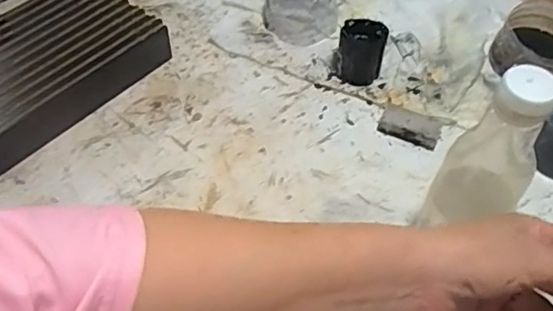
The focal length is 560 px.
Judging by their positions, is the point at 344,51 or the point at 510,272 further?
the point at 344,51

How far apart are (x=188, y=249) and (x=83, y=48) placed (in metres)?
0.495

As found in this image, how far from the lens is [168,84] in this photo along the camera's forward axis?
2.378ft

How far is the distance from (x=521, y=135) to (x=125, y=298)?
13.74 inches

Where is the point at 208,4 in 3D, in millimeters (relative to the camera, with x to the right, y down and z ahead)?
(-99, -219, 832)

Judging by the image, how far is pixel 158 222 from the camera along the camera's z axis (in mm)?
298

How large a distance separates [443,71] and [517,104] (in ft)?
1.101

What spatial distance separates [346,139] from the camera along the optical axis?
2.179 feet

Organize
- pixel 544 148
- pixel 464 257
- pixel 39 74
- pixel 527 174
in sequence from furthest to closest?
pixel 39 74, pixel 544 148, pixel 527 174, pixel 464 257

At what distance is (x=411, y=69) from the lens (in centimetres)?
73.2

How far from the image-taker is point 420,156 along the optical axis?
0.649 meters

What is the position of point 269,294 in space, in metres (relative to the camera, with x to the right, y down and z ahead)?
(-0.004, 0.075, 0.293)

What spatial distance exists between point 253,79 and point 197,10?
6.58 inches

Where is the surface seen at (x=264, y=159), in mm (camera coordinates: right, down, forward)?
(-14, 5, 642)

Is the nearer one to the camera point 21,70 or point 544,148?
point 544,148

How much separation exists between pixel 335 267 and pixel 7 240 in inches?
6.44

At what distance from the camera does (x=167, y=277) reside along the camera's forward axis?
280 mm

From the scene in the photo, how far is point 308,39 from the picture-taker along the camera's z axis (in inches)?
30.42

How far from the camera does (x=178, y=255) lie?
0.934 ft

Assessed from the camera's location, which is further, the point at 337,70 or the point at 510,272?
the point at 337,70

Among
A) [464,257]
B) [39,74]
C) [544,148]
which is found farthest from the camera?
[39,74]

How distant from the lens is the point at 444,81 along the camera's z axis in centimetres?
70.6

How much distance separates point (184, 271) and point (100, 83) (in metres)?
0.444
